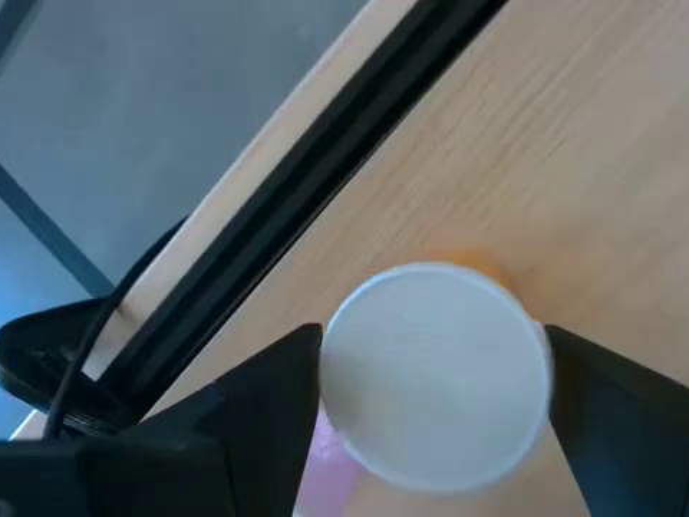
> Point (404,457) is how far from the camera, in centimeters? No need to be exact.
9 centimeters
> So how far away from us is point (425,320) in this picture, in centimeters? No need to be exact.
9 centimeters
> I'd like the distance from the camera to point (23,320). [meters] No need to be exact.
0.24 meters
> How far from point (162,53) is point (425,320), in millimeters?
1239 millimeters
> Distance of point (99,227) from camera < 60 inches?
yes
